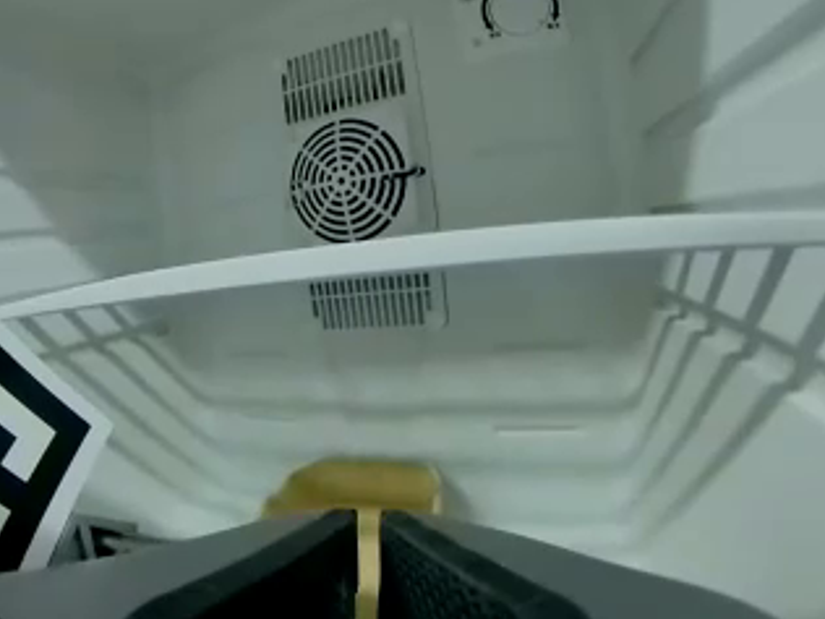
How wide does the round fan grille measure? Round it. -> ~3 inches
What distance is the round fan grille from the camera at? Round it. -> ~10 inches
